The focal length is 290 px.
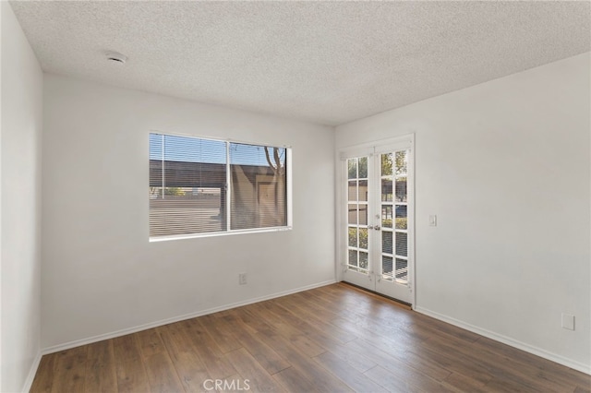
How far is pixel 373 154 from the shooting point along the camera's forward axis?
13.2 feet

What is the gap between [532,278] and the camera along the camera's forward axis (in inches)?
101

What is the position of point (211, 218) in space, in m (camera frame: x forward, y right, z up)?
(3.54, -1.03, -0.27)

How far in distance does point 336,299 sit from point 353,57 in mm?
2937

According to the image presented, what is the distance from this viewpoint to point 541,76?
2.49 meters

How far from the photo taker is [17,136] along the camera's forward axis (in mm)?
1845

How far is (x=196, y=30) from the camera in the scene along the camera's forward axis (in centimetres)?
194

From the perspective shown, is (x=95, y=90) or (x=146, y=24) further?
(x=95, y=90)

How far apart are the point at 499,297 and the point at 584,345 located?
2.06ft

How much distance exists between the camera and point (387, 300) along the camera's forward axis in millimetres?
3779

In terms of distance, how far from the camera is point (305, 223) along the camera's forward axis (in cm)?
431

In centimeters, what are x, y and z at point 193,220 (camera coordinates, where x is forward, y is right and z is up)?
(340, -121, -29)

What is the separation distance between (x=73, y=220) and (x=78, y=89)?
1.24 metres

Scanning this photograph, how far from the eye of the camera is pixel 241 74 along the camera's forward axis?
2.63m

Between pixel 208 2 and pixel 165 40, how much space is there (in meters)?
0.58

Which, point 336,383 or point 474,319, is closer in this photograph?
point 336,383

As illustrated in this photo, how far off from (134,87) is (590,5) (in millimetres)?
3595

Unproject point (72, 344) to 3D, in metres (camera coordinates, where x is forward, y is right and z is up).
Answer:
(2.67, -2.07, -1.38)

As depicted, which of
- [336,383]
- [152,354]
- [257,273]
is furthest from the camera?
[257,273]

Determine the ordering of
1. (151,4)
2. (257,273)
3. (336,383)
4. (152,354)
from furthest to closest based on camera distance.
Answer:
(257,273)
(152,354)
(336,383)
(151,4)

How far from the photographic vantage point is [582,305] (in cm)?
230

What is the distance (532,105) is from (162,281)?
400 centimetres

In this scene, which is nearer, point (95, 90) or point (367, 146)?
point (95, 90)
